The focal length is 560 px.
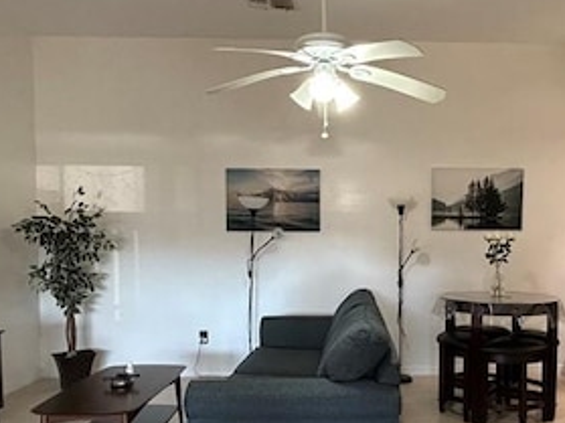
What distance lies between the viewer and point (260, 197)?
5.38 metres

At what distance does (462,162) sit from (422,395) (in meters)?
2.21

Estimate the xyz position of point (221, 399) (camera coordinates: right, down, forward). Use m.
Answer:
(-0.25, 0.85, 2.48)

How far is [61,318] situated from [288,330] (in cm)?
234

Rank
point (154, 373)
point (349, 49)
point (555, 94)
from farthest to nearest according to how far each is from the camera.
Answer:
point (555, 94)
point (154, 373)
point (349, 49)

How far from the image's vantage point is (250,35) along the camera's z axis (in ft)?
17.2

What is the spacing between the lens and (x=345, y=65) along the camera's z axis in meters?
3.09

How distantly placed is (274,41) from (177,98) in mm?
1052

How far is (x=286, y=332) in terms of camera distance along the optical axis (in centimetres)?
463

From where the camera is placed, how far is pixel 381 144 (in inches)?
209

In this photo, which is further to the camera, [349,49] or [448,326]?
[448,326]

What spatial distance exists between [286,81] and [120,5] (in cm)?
150

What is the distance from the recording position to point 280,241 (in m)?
5.39

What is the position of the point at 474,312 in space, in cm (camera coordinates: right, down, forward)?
(139, 73, 380)

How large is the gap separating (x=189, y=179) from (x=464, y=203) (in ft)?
8.60

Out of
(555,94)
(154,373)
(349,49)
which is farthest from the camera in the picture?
(555,94)

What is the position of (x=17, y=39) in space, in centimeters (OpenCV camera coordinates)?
(-225, -146, 552)

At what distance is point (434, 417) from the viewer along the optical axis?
13.1 ft

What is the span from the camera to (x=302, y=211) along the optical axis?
5362 mm

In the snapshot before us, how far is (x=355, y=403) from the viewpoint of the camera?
2.40 metres

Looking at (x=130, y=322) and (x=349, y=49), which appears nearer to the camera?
(x=349, y=49)

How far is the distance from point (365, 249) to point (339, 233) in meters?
0.30
